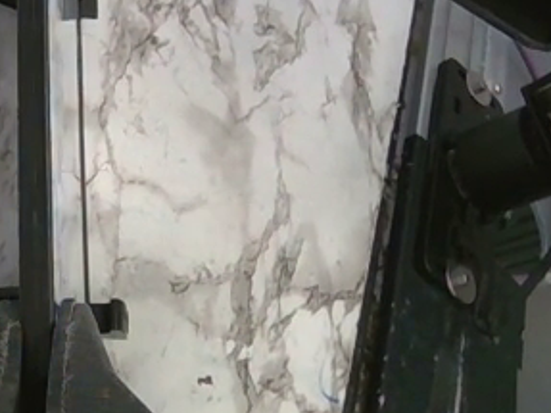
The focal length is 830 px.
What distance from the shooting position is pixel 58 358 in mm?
108

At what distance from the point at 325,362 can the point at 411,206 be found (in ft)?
0.452

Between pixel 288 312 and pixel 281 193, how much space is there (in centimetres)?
7.1

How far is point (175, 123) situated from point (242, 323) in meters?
0.110

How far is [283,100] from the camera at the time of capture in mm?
516

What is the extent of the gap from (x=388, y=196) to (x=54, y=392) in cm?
47.7

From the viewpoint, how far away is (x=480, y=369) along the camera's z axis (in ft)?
1.856

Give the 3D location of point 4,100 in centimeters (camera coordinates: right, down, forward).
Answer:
(-12.3, -4.9, 36.5)

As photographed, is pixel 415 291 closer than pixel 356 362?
No

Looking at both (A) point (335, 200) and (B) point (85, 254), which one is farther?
(A) point (335, 200)

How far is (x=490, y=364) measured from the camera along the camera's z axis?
1.887ft

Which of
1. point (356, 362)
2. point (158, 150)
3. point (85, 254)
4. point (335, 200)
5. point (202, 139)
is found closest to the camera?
point (85, 254)

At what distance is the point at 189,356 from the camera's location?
398 millimetres

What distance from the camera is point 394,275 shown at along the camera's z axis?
526mm

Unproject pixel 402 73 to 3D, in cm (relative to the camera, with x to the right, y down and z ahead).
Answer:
(8.6, -9.4, 62.8)

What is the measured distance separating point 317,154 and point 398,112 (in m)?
0.106

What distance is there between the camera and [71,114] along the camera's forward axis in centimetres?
39.0

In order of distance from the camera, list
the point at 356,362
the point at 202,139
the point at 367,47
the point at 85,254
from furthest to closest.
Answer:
the point at 367,47
the point at 356,362
the point at 202,139
the point at 85,254

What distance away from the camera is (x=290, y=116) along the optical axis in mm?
517

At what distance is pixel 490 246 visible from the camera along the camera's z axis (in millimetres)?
615

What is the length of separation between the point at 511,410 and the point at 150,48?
0.329 m

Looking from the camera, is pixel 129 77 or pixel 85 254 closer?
pixel 85 254

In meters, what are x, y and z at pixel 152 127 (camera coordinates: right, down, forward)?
(-0.064, -0.041, 0.429)
